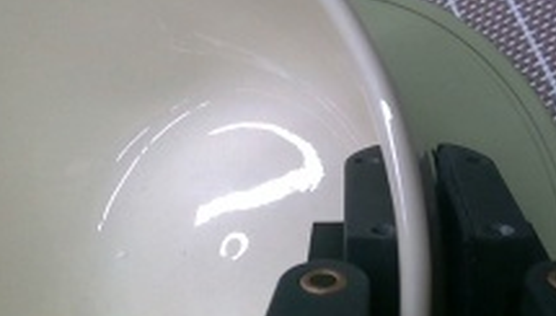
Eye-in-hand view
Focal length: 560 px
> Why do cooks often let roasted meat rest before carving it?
Resting helps the meat keep more of its juices when it is cut.
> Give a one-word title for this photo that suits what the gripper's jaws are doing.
Grasping
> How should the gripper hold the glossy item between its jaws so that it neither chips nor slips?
Gently but firmly by the rim
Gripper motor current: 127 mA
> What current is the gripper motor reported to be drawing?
127 mA
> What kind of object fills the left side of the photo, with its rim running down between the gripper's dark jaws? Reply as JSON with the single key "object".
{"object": "bowl"}
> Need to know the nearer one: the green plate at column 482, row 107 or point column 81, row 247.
The green plate at column 482, row 107.
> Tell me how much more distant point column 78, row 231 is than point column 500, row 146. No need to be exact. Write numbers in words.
Sixty-three millimetres.
